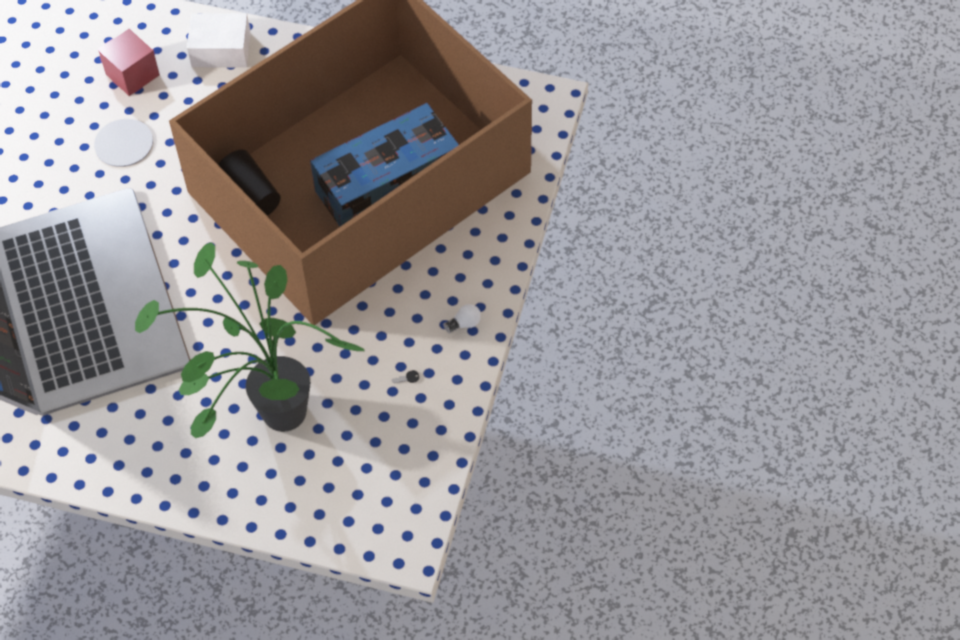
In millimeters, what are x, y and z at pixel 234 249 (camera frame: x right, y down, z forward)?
(-349, -100, 2565)

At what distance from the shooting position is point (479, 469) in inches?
121.90

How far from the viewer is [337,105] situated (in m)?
2.692

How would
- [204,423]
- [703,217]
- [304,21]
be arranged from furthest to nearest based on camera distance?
[304,21] → [703,217] → [204,423]

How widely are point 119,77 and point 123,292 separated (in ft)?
1.206

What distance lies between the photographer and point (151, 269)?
99.81 inches

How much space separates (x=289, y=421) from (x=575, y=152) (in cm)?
123.4

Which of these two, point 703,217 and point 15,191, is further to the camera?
point 703,217

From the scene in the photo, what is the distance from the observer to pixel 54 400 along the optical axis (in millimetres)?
2429

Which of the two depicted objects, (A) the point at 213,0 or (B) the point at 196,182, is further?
(A) the point at 213,0

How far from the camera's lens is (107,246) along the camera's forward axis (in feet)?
8.387

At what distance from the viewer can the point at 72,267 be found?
2.538 meters

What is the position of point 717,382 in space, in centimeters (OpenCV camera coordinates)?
(41.8, 11.0, 317.8)

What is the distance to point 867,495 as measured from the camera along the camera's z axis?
3060mm

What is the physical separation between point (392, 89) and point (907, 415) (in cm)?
110.2

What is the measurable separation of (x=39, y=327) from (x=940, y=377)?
1.579 meters

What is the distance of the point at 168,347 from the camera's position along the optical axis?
2469mm
